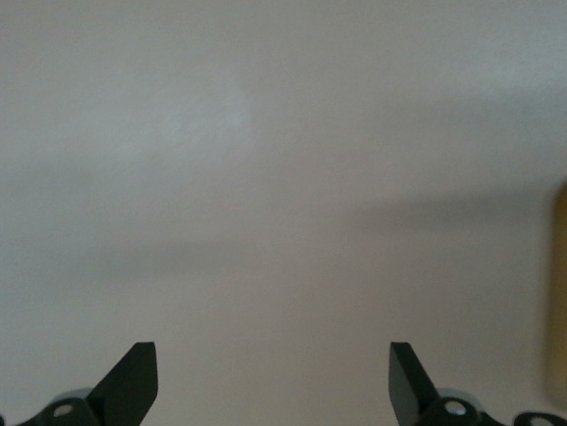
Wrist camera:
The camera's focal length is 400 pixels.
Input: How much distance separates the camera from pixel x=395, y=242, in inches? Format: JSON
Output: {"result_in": 15.5}
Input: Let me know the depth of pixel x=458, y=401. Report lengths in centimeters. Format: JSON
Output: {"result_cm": 10.3}
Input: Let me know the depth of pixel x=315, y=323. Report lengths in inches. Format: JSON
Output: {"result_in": 16.7}
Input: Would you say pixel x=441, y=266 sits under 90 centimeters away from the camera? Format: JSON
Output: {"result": true}
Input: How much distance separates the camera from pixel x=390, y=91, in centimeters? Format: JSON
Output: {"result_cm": 36.6}
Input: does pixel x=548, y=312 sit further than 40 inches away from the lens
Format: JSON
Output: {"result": false}
